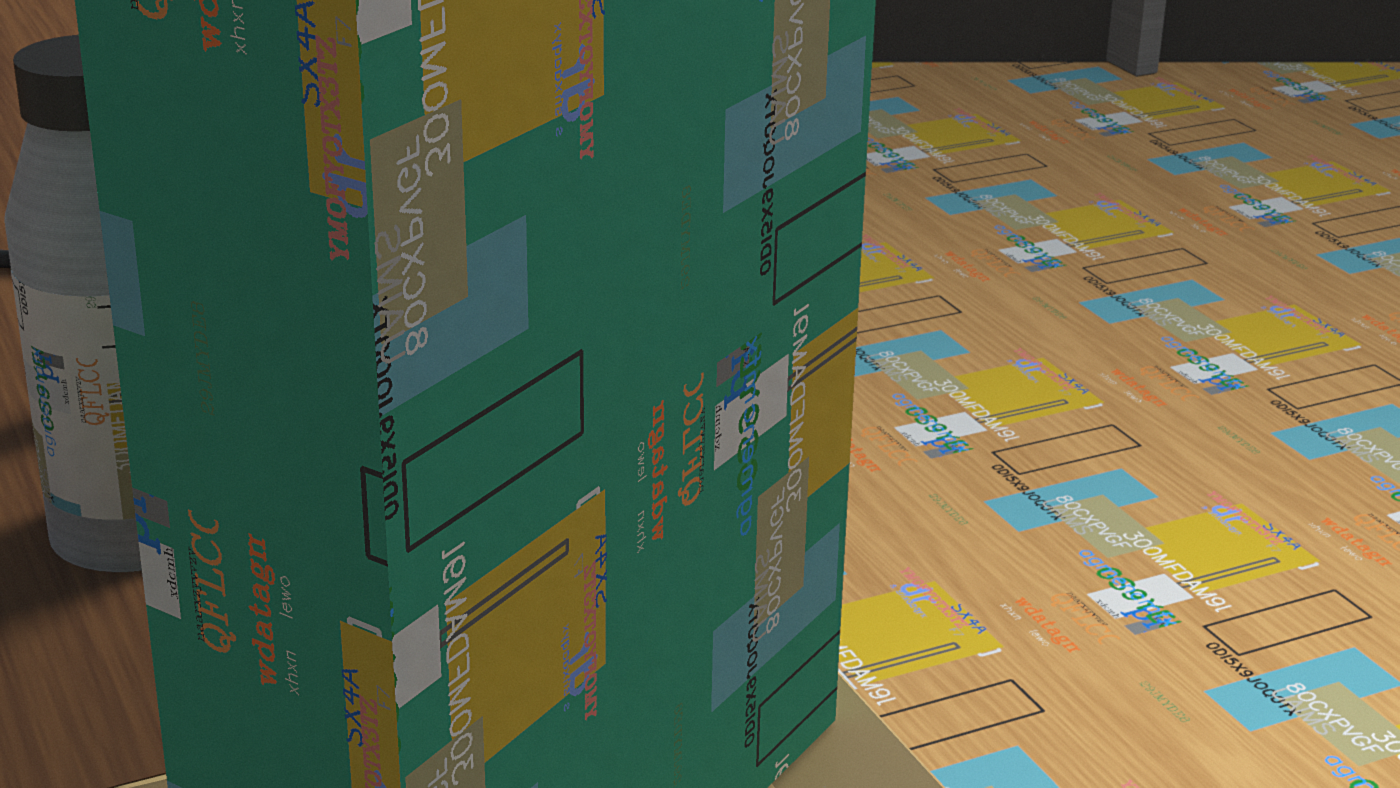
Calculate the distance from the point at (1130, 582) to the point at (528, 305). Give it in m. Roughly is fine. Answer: 1.8 m
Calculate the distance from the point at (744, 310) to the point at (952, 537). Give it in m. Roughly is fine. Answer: 1.8 m
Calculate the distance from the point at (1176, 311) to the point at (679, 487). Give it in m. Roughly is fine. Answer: 2.3 m
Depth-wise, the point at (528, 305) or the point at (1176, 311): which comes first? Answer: The point at (528, 305)
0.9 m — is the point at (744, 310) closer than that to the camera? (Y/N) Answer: Y
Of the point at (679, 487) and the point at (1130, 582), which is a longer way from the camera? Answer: The point at (1130, 582)
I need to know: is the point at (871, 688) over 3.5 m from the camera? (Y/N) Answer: N
